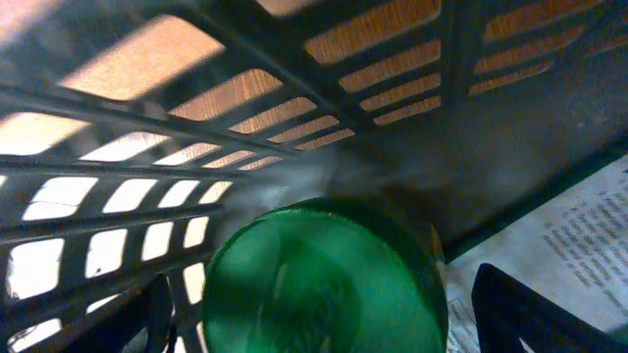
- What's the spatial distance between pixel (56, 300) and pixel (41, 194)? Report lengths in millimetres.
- ~44 millimetres
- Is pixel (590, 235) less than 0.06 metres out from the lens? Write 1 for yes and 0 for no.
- 0
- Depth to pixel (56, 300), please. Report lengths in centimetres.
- ~11.2 centimetres
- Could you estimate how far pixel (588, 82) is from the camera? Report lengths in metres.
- ~0.119 metres
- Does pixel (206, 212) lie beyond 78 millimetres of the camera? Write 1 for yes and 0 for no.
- 1
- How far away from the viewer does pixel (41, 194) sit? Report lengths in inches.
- ~3.6 inches
